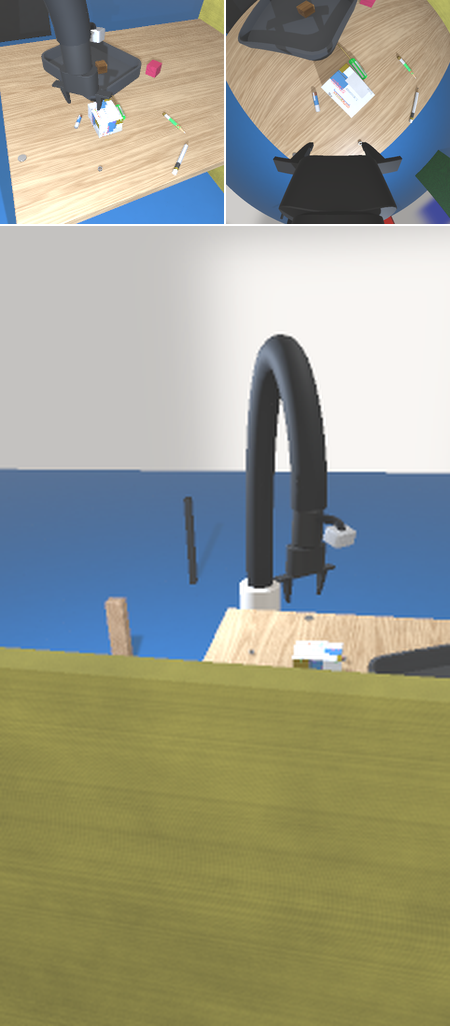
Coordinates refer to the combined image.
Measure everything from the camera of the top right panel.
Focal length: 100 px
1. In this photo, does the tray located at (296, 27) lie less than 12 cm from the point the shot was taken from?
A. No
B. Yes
A
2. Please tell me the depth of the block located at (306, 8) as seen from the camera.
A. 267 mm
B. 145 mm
B
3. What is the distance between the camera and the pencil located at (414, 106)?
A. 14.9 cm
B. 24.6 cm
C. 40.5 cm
B
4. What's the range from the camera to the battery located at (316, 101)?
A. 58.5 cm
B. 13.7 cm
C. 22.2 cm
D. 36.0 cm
C
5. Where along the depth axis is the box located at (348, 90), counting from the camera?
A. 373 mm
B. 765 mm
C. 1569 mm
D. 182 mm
D
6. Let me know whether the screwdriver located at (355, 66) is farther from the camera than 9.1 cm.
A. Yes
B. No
A
